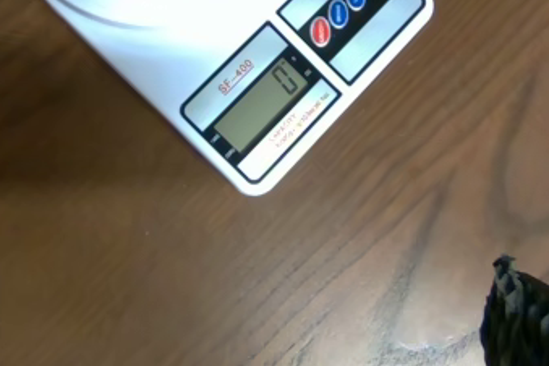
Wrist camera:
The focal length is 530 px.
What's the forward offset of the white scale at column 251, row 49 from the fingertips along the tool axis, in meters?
Still 0.190 meters.
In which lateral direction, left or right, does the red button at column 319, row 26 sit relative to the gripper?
Going by the photo, right.
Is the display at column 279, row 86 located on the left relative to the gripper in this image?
No
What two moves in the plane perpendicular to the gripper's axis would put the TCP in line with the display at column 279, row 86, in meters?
Move the gripper 0.021 meters right and 0.036 meters down.
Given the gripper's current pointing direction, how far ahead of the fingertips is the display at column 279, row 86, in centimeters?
About 18.1 centimeters, forward only.
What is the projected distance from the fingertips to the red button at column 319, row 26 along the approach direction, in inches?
Around 7.9 inches forward.
